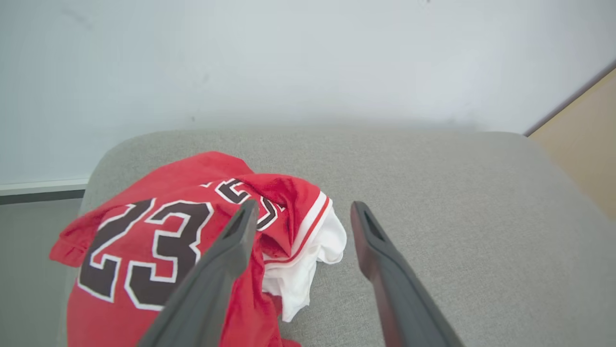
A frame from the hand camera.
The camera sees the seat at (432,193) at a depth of 14.9 inches.
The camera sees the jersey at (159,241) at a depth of 6.1 inches.
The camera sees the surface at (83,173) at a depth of 20.4 inches.
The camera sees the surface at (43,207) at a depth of 20.2 inches.
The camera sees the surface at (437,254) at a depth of 12.3 inches.
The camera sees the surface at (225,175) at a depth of 9.3 inches.
